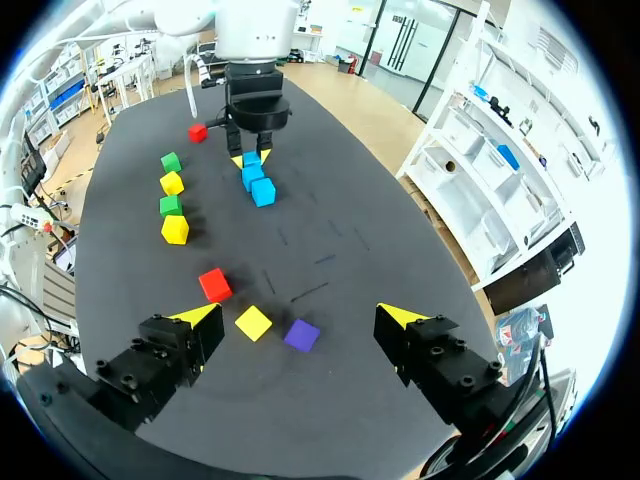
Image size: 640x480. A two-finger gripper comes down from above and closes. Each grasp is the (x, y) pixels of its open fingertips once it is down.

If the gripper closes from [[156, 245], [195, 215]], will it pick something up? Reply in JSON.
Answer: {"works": true}

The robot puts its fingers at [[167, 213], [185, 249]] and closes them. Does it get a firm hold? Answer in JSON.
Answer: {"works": false, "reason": "blocked"}

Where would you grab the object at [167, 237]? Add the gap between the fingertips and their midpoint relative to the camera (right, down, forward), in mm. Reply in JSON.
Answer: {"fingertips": [[158, 245], [197, 220]], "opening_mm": 72, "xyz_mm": [-191, -1, 271]}

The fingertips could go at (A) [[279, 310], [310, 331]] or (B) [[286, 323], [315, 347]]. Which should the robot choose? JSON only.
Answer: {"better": "B", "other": "finger_hits_object"}

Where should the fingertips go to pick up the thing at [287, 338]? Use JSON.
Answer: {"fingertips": [[280, 325], [318, 347]]}

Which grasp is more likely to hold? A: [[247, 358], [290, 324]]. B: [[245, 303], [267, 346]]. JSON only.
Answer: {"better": "B", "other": "slips"}

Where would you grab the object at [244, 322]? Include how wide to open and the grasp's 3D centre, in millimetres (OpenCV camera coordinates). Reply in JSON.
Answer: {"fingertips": [[240, 310], [270, 340]], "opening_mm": 52, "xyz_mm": [-63, 110, 231]}

